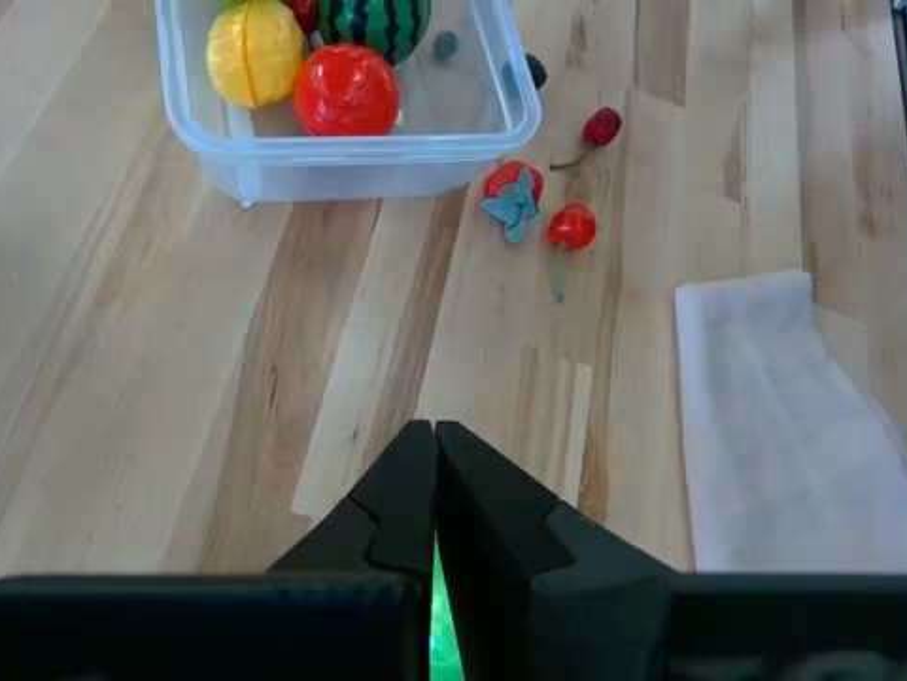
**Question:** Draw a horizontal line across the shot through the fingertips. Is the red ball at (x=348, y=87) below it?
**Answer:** No.

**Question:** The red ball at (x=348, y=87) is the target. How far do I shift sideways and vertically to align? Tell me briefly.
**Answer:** 31 mm to the left and 72 mm up, then it's aligned.

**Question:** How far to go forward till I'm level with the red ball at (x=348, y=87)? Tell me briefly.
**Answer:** Something like 231 mm.

